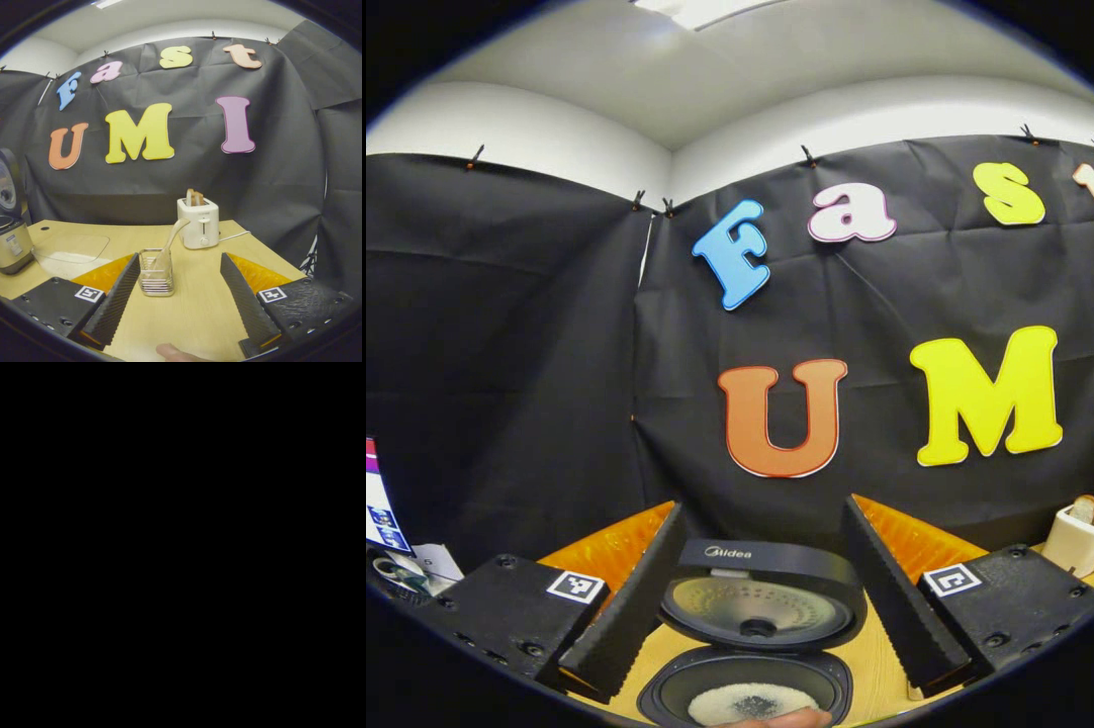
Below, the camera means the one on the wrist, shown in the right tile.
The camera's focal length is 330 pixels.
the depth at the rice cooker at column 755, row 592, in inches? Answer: 7.6 inches.
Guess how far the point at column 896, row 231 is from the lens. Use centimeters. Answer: 62.0 centimeters.
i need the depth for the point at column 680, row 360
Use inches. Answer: 33.4 inches.
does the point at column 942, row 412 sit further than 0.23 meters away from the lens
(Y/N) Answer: Y.
